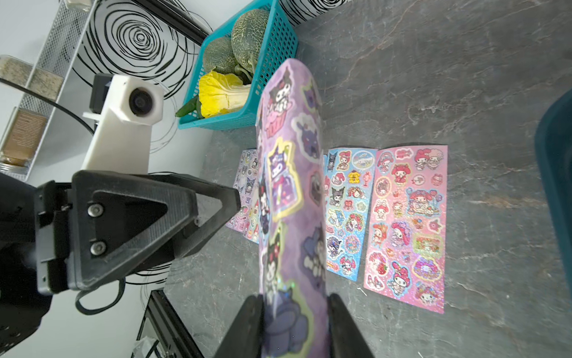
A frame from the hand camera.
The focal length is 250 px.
closest to cam between the lilac sheet at pixel <290, 190> and the stickers at pixel <406, 222>?
A. the lilac sheet
B. the stickers
A. the lilac sheet

Which is closer: the surface at <571, 163>, the surface at <363, 158>?
A. the surface at <571, 163>
B. the surface at <363, 158>
A. the surface at <571, 163>

Which one is deeper in the image, the surface at <200, 310> or the surface at <533, 31>?
A. the surface at <200, 310>
B. the surface at <533, 31>
A. the surface at <200, 310>

